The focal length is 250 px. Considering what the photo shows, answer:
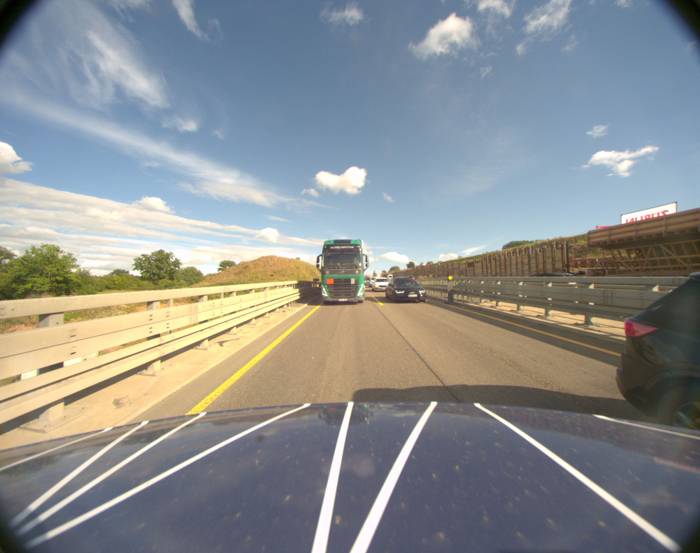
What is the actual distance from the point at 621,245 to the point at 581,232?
195 ft

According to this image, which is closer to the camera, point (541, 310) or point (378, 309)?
point (541, 310)

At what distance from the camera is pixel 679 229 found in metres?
16.6

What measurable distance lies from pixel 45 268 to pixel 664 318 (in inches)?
4196

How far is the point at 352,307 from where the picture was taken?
1301 centimetres

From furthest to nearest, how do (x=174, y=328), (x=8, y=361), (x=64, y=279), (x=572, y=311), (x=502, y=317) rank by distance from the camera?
(x=64, y=279) > (x=502, y=317) > (x=572, y=311) > (x=174, y=328) > (x=8, y=361)

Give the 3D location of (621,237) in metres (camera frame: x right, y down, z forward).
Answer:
(22.22, -3.44, 20.20)

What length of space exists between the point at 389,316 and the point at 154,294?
5130 centimetres

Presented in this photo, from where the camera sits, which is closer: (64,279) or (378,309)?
(378,309)

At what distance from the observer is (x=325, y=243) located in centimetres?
1409

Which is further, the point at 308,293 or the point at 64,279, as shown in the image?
the point at 64,279

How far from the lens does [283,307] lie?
10.7 meters

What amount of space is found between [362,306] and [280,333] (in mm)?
6827

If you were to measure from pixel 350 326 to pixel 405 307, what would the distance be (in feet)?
17.6

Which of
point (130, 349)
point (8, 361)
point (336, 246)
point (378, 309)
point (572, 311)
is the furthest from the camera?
point (336, 246)

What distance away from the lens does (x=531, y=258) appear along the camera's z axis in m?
30.6

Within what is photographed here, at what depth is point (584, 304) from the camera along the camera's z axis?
649 cm

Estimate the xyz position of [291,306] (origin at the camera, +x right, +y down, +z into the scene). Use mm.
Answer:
(-3216, 1438, 13208)

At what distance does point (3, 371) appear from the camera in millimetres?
2120

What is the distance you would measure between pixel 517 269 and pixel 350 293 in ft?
98.5

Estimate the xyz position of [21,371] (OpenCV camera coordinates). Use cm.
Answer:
(-299, 83, 222)

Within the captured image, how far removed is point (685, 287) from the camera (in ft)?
6.92

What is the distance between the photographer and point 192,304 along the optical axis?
4.79 metres
